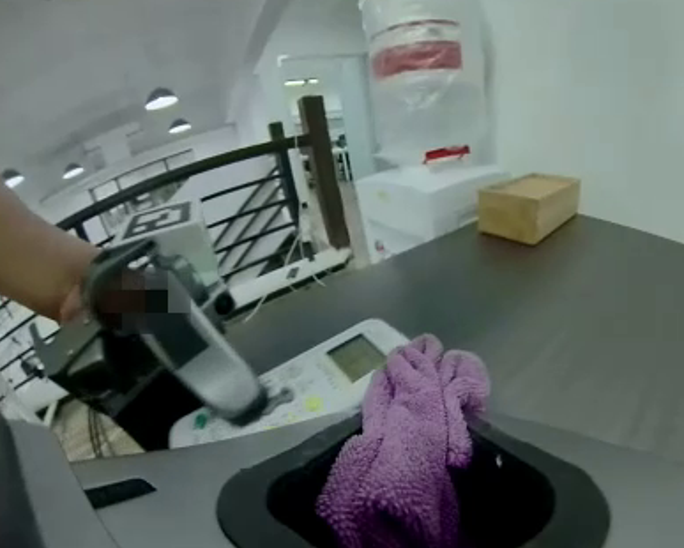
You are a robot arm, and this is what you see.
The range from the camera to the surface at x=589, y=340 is 181 millimeters.
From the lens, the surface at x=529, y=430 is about 142 millimeters away.
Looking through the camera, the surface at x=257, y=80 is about 3555 millimeters away.
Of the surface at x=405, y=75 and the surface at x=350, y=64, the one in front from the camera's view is the surface at x=405, y=75.
